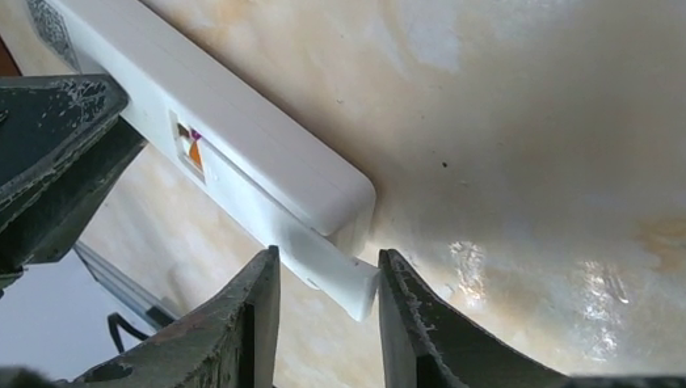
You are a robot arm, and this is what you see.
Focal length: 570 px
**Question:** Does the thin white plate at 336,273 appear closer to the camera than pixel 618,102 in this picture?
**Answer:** No

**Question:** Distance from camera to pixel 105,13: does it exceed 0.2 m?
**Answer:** No

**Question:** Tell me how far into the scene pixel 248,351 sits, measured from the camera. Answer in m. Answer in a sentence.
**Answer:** The z-distance from the camera to pixel 248,351 is 0.095 m.

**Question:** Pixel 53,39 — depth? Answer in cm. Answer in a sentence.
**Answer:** Along the camera's viewing axis, pixel 53,39 is 19.4 cm out.

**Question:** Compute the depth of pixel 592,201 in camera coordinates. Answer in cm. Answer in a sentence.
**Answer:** Measured from the camera, pixel 592,201 is 10.2 cm away.

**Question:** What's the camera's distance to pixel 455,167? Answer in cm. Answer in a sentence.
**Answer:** From where the picture was taken, pixel 455,167 is about 12.1 cm away.

